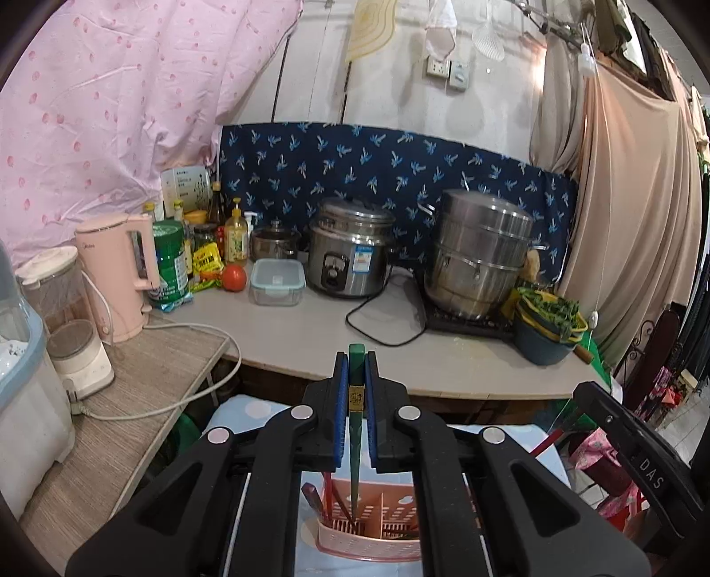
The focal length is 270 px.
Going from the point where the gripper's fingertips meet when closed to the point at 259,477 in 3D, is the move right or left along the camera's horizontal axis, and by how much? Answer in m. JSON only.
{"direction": "left", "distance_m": 0.022}

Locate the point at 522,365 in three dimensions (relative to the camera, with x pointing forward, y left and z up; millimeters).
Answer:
(612, -446, -206)

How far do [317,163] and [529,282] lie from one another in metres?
0.83

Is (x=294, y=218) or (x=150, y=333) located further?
(x=294, y=218)

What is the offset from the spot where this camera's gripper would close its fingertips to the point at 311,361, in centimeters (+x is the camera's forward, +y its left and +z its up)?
(40.7, 9.0, -11.6)

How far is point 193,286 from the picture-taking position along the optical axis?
692 mm

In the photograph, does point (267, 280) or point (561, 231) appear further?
point (561, 231)

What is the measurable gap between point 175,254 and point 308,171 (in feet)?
1.87

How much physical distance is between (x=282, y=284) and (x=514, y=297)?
26.93 inches

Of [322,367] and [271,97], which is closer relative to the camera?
[322,367]

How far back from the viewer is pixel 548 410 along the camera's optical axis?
737mm

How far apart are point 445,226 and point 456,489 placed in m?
0.68

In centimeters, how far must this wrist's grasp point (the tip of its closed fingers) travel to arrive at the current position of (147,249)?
50.0

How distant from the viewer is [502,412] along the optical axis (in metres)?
0.69

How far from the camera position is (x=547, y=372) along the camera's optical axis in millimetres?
589

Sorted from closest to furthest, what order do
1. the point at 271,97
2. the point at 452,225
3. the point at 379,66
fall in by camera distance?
the point at 452,225
the point at 379,66
the point at 271,97

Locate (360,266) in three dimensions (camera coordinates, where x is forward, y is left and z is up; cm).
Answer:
(73.9, -1.2, 5.7)

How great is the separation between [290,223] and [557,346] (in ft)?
3.27

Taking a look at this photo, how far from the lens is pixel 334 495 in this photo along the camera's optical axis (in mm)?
224

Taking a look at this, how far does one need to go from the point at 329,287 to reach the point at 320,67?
88.3 centimetres

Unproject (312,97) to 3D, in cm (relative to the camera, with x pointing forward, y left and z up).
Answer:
(88.0, 17.2, 75.4)

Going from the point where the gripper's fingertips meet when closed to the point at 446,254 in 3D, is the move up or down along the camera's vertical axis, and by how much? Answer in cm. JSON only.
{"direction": "up", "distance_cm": 12.0}

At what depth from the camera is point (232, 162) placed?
916mm

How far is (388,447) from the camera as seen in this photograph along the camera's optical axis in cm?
6.6

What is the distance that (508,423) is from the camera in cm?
71.5

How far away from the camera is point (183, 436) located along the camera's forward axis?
1.634 ft

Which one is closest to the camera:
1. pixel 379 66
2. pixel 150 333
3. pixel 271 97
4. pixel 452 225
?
pixel 150 333
